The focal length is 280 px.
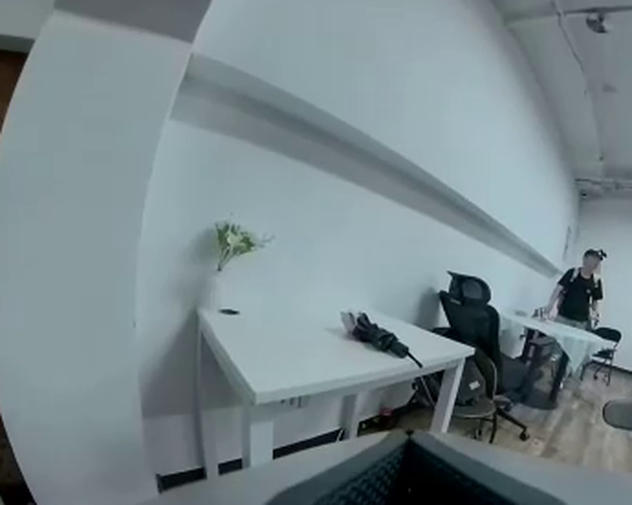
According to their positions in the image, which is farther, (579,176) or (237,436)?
(579,176)

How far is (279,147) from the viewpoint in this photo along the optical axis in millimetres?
1039

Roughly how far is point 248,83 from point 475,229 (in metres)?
1.685

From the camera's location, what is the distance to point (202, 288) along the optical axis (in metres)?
0.950

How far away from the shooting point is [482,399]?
3.545 ft

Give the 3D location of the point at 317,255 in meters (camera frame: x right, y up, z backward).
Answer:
(0.006, -0.011, -1.166)

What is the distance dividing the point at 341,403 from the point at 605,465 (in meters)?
1.767

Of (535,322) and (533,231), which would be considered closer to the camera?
(535,322)

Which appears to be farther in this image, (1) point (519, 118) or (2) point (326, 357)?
(1) point (519, 118)

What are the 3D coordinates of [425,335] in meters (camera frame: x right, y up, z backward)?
(0.400, -0.310, -0.938)

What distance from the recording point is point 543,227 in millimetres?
2279

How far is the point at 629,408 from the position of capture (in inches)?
3.88

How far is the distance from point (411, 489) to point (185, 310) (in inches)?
38.31

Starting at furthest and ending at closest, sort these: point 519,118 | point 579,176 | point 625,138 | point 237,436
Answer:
point 579,176 → point 625,138 → point 519,118 → point 237,436

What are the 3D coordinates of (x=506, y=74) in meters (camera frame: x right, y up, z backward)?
(1.293, 1.420, -1.598)

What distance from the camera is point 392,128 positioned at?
1.096 m

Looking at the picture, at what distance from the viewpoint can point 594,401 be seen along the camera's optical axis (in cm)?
158.2

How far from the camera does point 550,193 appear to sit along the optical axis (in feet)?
7.727

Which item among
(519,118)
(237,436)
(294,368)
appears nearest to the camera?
(294,368)

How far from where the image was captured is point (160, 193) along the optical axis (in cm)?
86.5

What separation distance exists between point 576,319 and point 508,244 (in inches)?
44.17

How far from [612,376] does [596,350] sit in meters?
2.504

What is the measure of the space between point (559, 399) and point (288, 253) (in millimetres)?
2774
